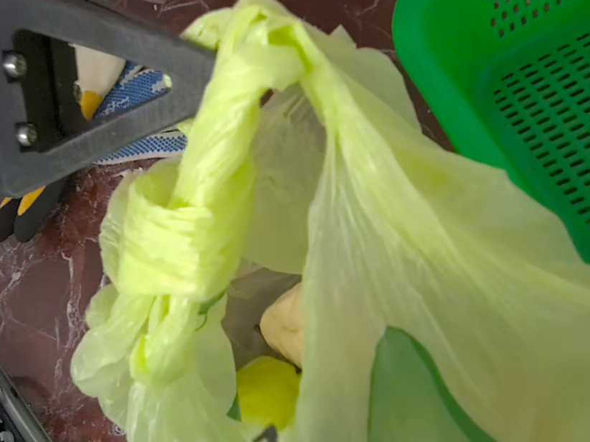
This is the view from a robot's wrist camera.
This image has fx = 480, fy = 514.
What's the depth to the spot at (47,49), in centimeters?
It's about 14.6 centimeters away.
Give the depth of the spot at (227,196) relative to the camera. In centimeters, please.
I'd say 11.1 centimeters.
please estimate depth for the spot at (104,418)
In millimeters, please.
Maybe 397 millimeters.
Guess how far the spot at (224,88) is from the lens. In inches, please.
It's roughly 4.2 inches from the lens.
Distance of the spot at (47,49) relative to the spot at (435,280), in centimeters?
Roughly 13.4 centimeters.
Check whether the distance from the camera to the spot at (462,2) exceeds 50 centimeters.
no
